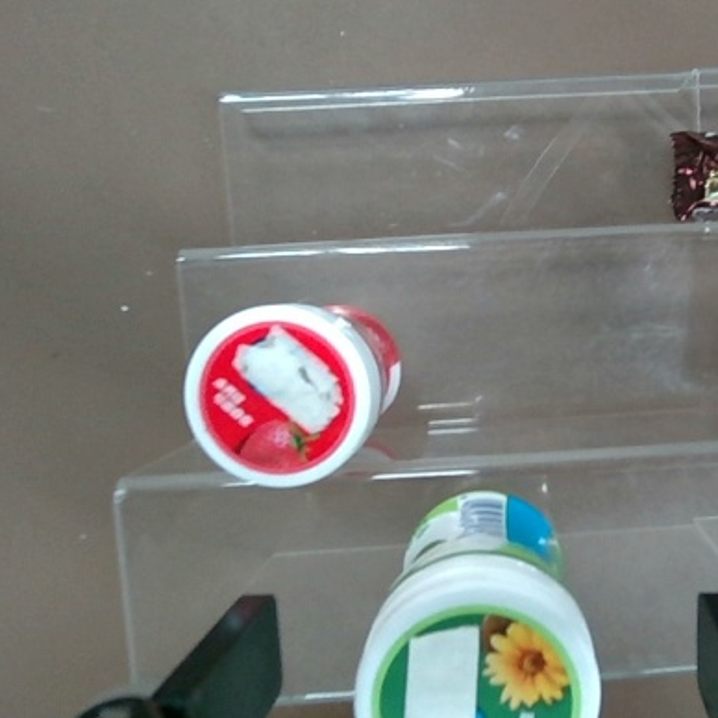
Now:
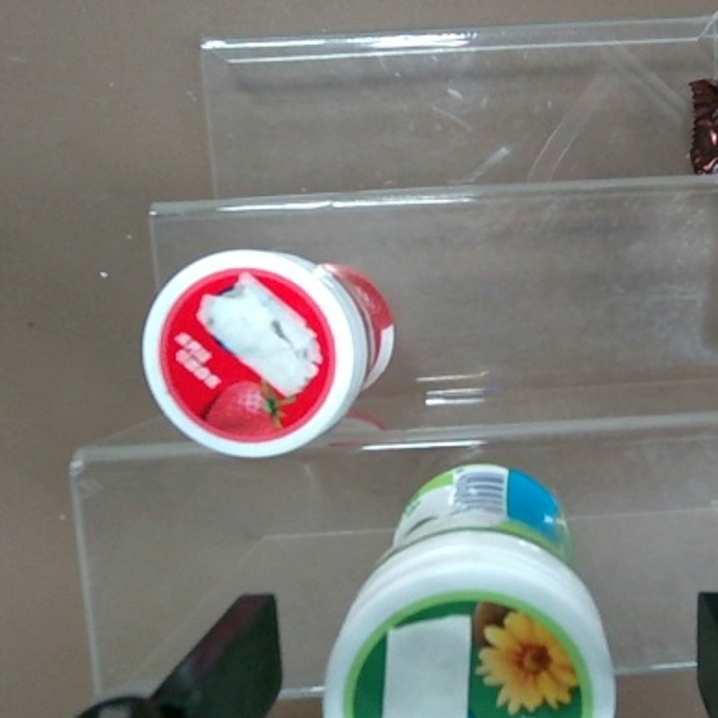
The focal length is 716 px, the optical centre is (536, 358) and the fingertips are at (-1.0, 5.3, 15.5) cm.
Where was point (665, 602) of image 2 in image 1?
[646, 613]
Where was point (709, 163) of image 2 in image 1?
[689, 207]
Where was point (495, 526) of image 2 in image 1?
[496, 549]
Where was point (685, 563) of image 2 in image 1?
[665, 578]
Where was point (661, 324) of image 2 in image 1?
[644, 359]
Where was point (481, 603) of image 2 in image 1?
[487, 615]
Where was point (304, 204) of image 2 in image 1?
[318, 250]
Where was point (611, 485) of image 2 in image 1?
[598, 509]
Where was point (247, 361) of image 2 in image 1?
[276, 403]
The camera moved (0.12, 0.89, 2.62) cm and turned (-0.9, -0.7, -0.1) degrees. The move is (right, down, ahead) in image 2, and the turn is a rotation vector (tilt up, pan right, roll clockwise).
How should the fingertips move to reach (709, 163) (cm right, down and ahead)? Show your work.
Same point in image 1: (689, 207)
Lens distortion: small
Without the rotation = (689, 207) rotated by (0.9, 0.7, 0.1) degrees = (699, 195)
Disparity in y = 195 - 163 = 32 px
Pixels from centre = 195 - 358 = -163 px
Depth = (focal length * move down - pixels from centre * move ahead) / disparity = (716 * 0.89 - (-163) * 2.62) / 32 = (637.24 - (-427.06)) / 32 = 1064.3 / 32 = 33.3 cm
Right of the camera = (x - centre x) * depth / focal length = (709 - 536) * 33.3 / 716 = 8.0 cm
Down from the camera = (y - centre y) * depth / focal length = (163 - 358) * 33.3 / 716 = -9.1 cm
From the fingertips = (right, down, depth) - fingertips = (8.0, -9.1, 33.3) - (-1.0, 5.3, 15.5) = (9.0, -14.4, 17.8) cm
Between the fingers? no
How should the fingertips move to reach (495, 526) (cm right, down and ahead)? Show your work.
Same point in image 1: (496, 549)
Lens distortion: small
Without the rotation = (496, 549) rotated by (0.9, 0.7, 0.1) degrees = (505, 537)
Disparity in y = 537 - 526 = 11 px
Pixels from centre = 537 - 358 = 179 px
Depth = (focal length * move down - pixels from centre * move ahead) / disparity = (716 * 0.89 - 179 * 2.62) / 11 = (637.24 - 468.98) / 11 = 168.26 / 11 = 15.3 cm
Right of the camera = (x - centre x) * depth / focal length = (495 - 536) * 15.3 / 716 = -0.9 cm
Down from the camera = (y - centre y) * depth / focal length = (526 - 358) * 15.3 / 716 = 3.6 cm
From the fingertips = (right, down, depth) - fingertips = (-0.9, 3.6, 15.3) - (-1.0, 5.3, 15.5) = (0.1, -1.7, -0.2) cm
Between the fingers? maybe
